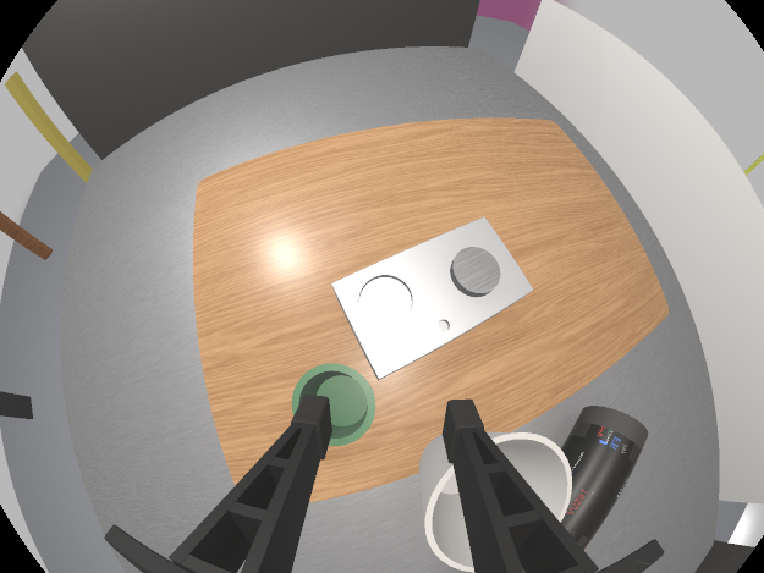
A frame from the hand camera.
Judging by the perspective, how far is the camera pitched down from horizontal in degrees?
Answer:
69
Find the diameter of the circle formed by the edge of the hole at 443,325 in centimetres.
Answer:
0.8
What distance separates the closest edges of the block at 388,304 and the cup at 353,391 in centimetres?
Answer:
0.6
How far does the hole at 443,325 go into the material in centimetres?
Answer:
0.3
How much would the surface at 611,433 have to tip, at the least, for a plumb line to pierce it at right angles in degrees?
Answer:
45
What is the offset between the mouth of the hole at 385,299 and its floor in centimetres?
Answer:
0.4
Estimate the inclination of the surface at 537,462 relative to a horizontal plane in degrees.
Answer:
82
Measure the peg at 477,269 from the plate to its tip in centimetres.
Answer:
0.8
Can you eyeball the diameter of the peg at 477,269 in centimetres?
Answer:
3.3
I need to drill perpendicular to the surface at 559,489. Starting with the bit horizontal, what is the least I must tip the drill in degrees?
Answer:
8
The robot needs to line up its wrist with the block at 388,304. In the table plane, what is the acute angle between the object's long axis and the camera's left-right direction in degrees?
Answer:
27
